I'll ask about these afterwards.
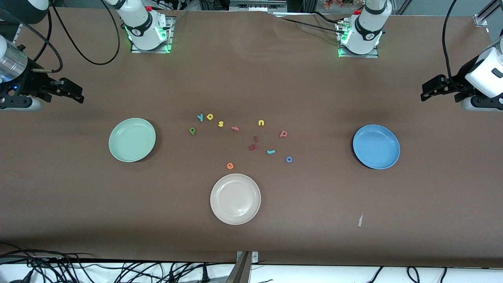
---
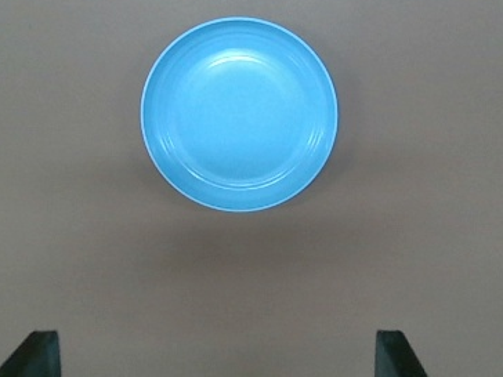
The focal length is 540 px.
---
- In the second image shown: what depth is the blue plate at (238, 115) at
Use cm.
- Around 55.3 cm.
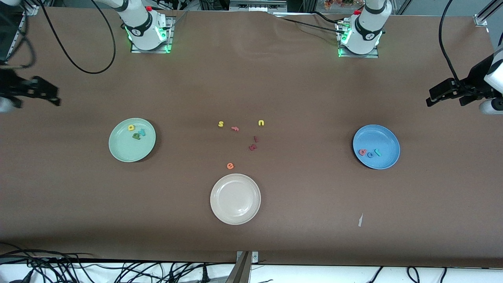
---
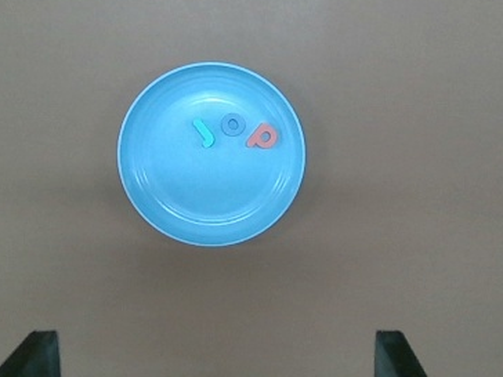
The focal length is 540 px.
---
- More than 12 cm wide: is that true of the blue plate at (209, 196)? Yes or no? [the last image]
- Yes.
